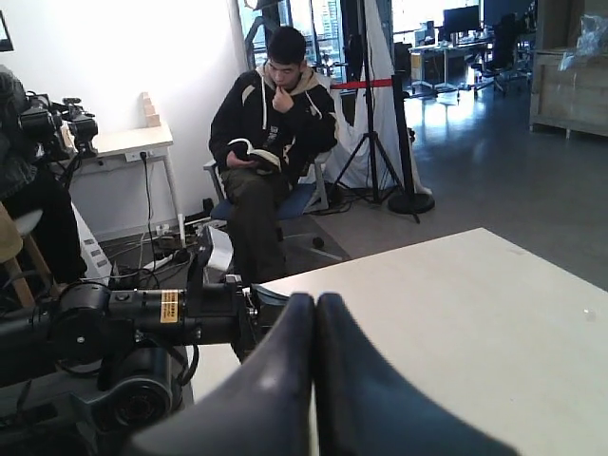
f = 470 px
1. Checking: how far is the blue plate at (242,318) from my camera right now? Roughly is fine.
Blue plate not visible.
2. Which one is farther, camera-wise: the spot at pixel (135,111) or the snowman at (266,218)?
No snowman in this image.
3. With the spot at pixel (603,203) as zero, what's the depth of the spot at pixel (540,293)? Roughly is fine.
-2.2 meters.
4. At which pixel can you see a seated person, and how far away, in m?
(271,142), 2.3 meters
